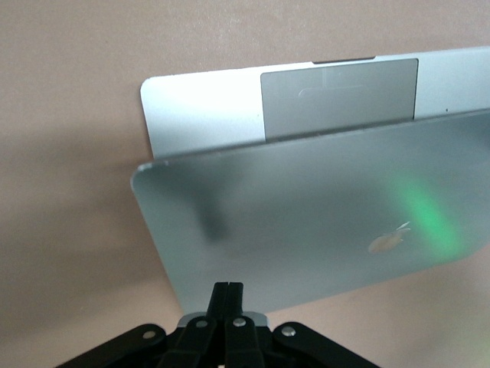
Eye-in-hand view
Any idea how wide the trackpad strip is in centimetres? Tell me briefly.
It measures about 4.8 cm.
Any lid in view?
yes
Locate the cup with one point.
I can't tell, because I don't see any cup.
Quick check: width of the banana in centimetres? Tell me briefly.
I can't find the banana in this picture.
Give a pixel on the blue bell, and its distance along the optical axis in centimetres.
I can't tell, because I don't see any blue bell.
